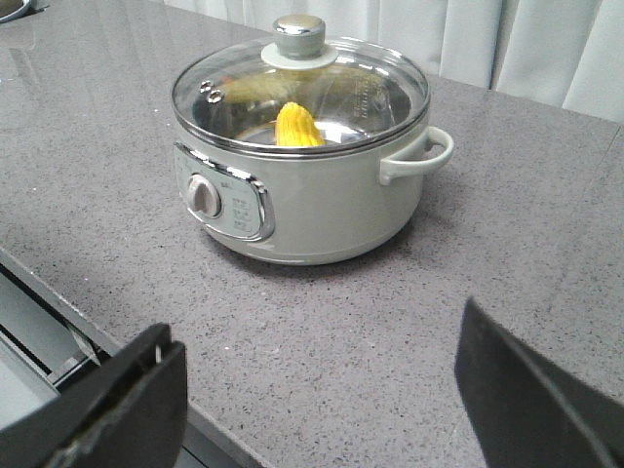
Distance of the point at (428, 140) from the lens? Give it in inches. 16.5 in
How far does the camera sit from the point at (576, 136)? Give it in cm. 64.2 cm
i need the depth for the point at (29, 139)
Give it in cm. 65.5 cm
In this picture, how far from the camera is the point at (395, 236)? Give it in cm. 49.6 cm
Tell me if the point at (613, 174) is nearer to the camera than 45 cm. no
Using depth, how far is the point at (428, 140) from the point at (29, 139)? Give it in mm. 538 mm
